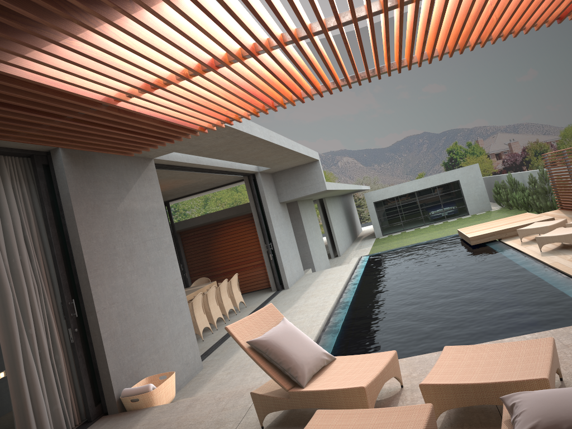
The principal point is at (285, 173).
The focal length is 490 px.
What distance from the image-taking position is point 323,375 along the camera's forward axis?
394 centimetres

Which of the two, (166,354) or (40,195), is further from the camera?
(166,354)

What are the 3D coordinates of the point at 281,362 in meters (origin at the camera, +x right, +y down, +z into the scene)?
(-0.03, 1.48, 3.86)

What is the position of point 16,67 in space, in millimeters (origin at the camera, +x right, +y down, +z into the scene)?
(-1544, -603, 2827)

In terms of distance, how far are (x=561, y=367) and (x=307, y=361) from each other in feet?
6.13

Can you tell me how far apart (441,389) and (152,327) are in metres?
4.24

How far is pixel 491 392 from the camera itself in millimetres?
2979

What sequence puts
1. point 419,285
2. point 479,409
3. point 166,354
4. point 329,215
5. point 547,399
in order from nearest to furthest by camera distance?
point 547,399 < point 479,409 < point 166,354 < point 419,285 < point 329,215

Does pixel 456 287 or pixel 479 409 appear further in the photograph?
pixel 456 287

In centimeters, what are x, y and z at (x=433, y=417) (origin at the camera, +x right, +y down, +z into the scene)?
(85, 141, 284)

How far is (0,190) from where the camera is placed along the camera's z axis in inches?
199

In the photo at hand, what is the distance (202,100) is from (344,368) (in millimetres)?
2674

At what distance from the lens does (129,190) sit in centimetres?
674

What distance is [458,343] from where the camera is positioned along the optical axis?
557cm

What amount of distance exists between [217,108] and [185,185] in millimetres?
7449

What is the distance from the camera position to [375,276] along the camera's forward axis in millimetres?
11680

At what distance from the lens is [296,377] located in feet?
12.4

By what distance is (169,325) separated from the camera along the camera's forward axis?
6.77 metres

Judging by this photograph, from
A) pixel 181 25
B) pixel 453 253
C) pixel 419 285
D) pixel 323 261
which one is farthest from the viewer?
pixel 323 261

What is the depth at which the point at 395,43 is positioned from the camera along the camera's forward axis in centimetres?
467

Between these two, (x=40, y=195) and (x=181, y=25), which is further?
(x=40, y=195)

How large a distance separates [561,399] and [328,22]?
270 centimetres

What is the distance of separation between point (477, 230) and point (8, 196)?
444 inches
